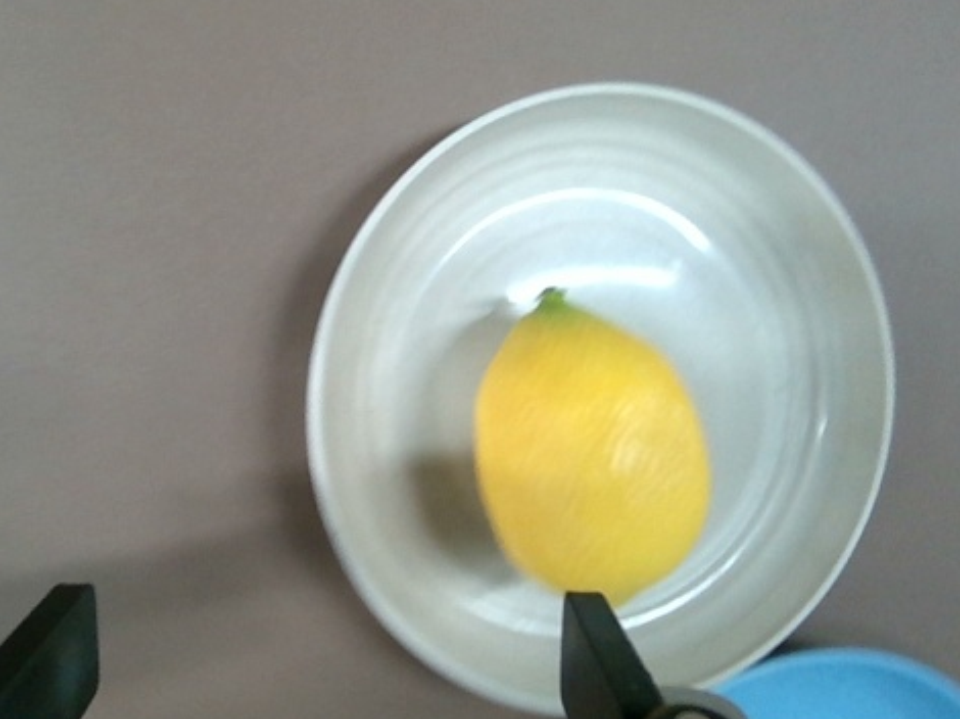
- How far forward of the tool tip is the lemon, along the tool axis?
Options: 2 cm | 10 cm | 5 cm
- 5 cm
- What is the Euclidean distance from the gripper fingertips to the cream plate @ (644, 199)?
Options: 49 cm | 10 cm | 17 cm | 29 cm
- 17 cm
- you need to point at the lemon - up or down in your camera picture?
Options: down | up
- up
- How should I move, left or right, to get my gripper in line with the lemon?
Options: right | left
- right
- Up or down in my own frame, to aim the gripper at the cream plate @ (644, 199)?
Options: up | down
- up
